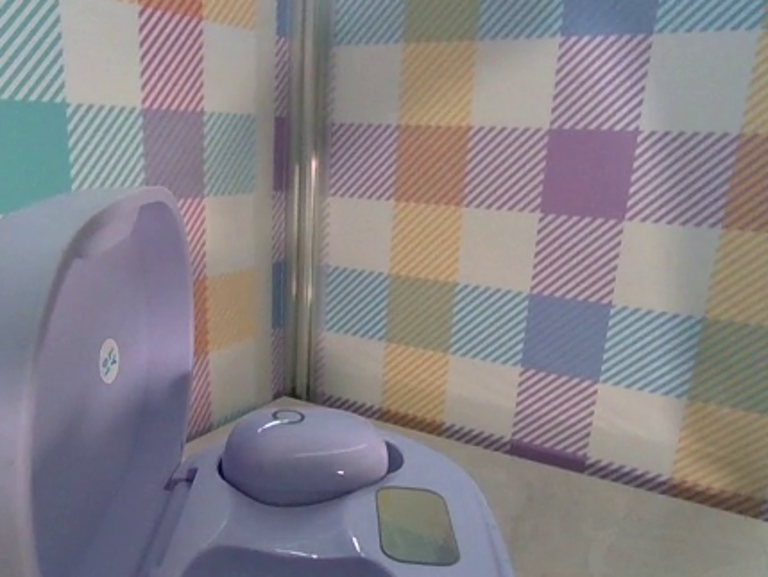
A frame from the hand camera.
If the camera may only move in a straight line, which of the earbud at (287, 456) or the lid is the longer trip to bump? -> The earbud
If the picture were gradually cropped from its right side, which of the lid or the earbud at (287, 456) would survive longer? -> The lid
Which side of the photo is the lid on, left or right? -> Left
